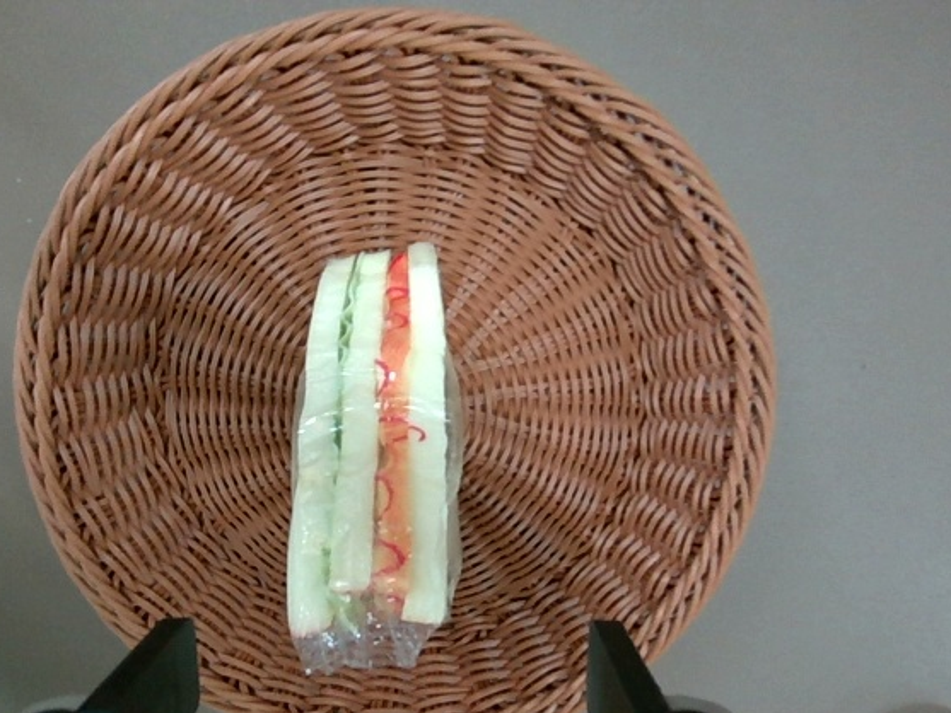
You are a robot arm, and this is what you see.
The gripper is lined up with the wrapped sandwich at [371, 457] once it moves 1 cm left and 3 cm up.
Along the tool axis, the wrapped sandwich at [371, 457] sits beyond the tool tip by 5 cm.
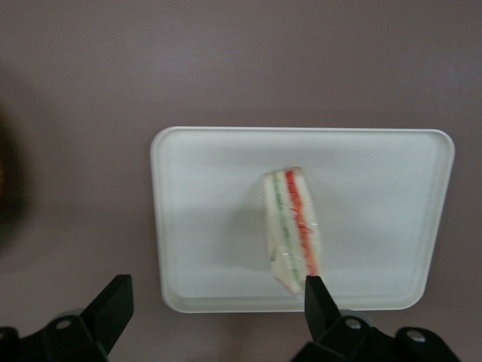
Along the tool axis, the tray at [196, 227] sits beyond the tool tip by 23 cm.
